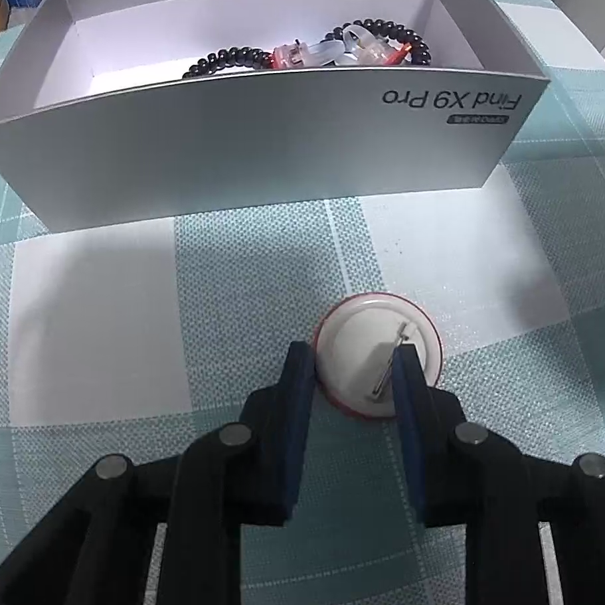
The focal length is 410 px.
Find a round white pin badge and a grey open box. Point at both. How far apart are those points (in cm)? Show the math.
Round white pin badge: pixel (361, 344), depth ≈ 12.7 cm
Grey open box: pixel (245, 151), depth ≈ 11.9 cm
Offset across the image ≈ 6.9 cm
Depth offset = 12.7 - 11.9 = 0.8 cm
Straight-line distance = √(offset across the image² + depth offset²) = √(6.9² + 0.8²) = 6.9 cm
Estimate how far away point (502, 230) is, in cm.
15.6
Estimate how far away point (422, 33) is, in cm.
18.3
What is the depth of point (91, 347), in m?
0.117
